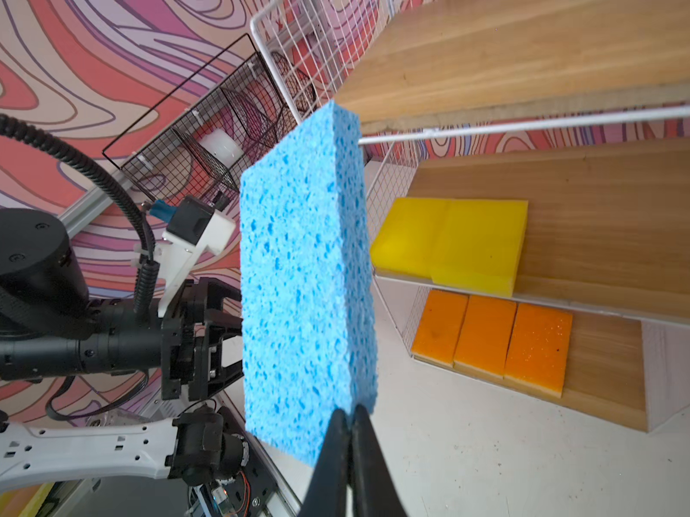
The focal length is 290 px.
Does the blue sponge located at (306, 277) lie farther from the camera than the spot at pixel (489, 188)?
No
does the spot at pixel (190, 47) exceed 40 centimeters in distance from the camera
Yes
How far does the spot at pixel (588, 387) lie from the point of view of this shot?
Around 38.6 centimeters
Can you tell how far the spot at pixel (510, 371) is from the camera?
Around 41.2 centimeters
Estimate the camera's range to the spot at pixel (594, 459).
Around 35.6 centimeters
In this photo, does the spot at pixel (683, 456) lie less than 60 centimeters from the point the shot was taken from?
Yes
